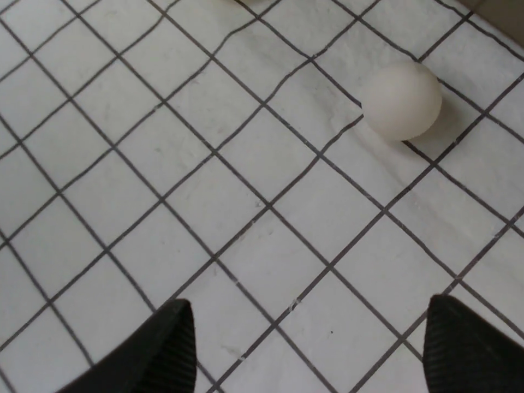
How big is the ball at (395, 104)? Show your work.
Physical span ≈ 3.8 cm
Edge pixels: (365, 119), (439, 83)
Span in the image = √((439 - 365)² + (119 - 83)²) = 82 px
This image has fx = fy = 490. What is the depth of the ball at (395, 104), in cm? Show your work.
Depth = focal length × physical span / span in the image = 490 × 3.8 / 82 = 22.7 cm
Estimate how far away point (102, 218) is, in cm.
26.2
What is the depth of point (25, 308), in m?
0.253
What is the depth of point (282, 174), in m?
0.255
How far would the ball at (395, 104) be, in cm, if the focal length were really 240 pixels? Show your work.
Depth = focal length × physical span / span in the image = 240 × 3.8 / 82 = 11.1 cm
